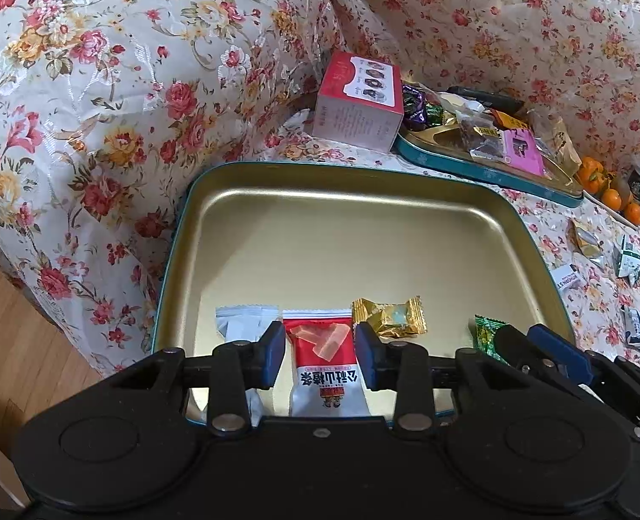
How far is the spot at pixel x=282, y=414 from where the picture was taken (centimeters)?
18.3
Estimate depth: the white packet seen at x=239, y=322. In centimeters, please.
19.2
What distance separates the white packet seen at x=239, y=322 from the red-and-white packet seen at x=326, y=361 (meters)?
0.060
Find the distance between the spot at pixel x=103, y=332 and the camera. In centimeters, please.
16.6
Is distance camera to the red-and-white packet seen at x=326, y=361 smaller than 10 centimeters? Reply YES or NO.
NO.
